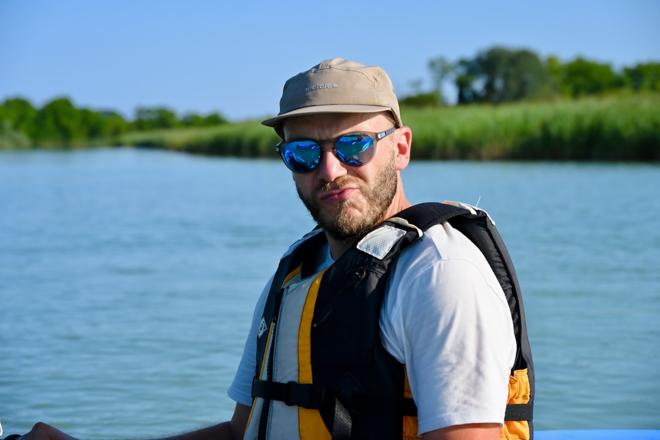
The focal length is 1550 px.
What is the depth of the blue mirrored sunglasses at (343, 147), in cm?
212.9
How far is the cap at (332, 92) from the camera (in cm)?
214.0
